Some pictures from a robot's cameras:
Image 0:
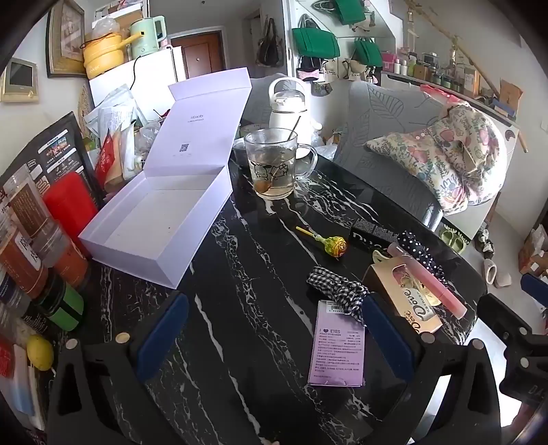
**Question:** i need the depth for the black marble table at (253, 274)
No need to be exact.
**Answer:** 10 inches

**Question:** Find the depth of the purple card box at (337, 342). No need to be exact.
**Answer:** 7 inches

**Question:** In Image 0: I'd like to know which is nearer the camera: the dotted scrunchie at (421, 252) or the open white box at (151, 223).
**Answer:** the dotted scrunchie

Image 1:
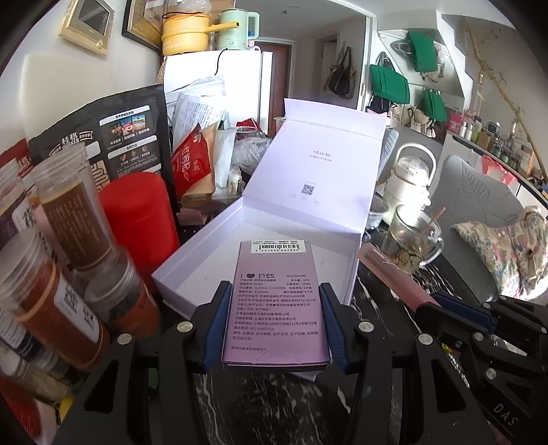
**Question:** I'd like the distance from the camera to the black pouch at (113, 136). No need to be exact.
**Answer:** 9 inches

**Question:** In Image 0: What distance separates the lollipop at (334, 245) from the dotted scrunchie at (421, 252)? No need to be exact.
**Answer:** 5 inches

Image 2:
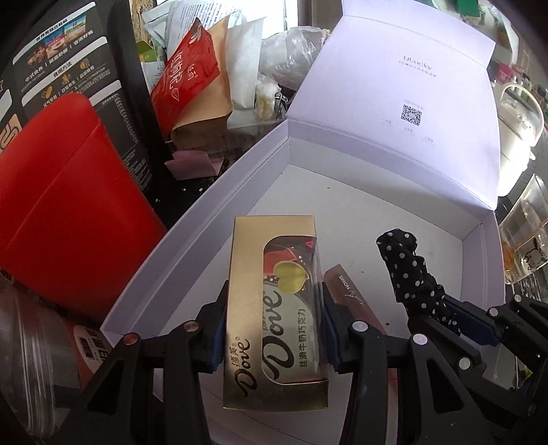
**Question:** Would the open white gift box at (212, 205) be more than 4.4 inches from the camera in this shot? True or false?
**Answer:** true

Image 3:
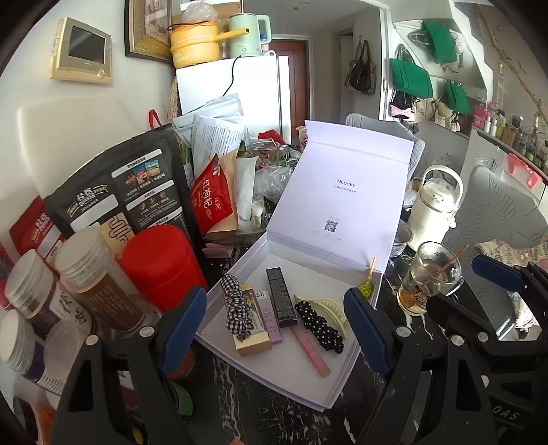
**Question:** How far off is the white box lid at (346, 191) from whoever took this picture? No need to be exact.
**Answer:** 14 inches

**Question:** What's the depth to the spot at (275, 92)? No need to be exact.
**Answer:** 32 inches

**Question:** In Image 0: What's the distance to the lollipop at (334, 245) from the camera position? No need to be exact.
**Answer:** 10 inches

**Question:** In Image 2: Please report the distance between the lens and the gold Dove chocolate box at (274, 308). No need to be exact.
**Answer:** 3 inches

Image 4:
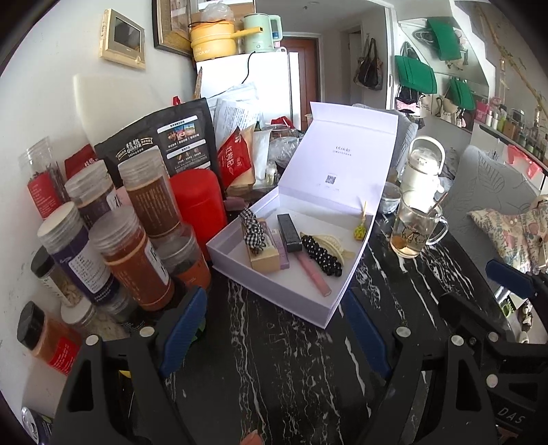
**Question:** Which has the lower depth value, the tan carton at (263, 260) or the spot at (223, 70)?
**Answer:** the tan carton at (263, 260)

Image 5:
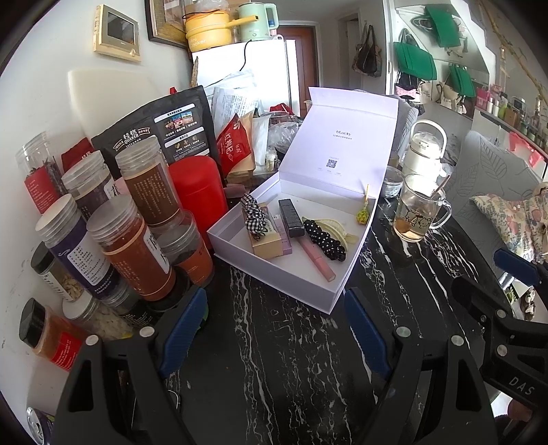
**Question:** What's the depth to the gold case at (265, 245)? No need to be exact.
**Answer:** 12 inches

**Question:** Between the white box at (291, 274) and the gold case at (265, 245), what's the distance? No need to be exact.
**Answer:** 3 inches

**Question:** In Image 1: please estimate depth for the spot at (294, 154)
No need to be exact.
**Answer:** 16 inches

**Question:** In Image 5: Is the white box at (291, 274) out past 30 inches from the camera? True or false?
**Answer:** false

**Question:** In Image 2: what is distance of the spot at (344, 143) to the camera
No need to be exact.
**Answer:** 7 inches

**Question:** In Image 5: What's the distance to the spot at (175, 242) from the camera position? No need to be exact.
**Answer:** 10 inches

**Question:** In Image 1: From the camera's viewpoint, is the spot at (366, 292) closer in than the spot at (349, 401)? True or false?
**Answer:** false

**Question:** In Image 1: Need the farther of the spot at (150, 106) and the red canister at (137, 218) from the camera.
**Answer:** the spot at (150, 106)

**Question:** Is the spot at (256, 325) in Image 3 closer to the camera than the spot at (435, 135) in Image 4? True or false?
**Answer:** true

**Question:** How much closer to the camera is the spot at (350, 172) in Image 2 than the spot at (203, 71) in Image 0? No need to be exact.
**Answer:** 103 inches

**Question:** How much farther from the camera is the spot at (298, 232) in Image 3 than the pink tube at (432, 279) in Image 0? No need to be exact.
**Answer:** 7 inches

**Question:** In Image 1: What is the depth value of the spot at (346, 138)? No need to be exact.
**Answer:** 15 inches

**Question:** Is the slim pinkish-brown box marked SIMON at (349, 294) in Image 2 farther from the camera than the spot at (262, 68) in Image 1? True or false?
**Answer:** false

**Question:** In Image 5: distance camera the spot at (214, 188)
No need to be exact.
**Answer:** 13 inches

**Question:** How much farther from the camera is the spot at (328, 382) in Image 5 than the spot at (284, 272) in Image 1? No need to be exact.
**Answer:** 3 inches

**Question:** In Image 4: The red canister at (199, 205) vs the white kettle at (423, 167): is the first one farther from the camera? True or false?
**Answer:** false

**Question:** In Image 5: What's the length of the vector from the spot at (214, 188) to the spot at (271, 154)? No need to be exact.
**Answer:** 8 inches

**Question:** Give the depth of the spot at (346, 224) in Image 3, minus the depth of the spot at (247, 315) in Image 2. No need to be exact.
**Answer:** 10 inches

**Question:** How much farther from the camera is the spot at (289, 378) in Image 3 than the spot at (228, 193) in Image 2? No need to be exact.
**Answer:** 3 inches

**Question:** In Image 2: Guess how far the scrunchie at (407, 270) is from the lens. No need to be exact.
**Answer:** 4 inches

